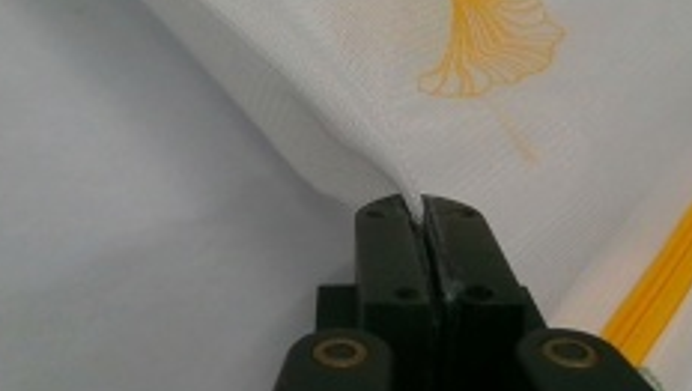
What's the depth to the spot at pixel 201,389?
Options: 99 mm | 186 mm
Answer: 99 mm
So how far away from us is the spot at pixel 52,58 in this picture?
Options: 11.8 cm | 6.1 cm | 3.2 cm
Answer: 11.8 cm
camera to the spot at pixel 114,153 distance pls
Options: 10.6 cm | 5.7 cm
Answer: 10.6 cm
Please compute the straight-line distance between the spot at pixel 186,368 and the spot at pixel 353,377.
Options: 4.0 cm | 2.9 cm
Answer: 4.0 cm
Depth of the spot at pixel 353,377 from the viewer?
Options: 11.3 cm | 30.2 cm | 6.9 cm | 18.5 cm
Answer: 6.9 cm
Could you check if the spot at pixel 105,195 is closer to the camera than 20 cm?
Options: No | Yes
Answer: Yes
